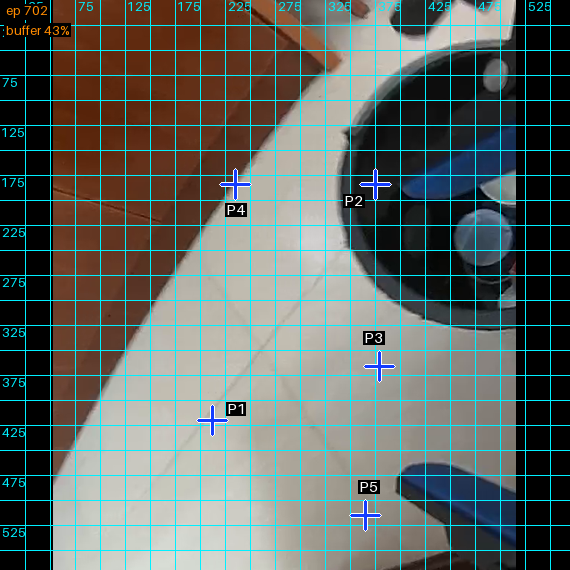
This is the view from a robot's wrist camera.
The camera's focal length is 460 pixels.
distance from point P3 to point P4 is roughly forty-four centimetres
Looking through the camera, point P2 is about forty centimetres away.
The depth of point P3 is fifty-nine centimetres.
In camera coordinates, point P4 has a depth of eighty-three centimetres.
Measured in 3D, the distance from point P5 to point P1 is thirty-three centimetres.
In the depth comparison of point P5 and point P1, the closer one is point P5.
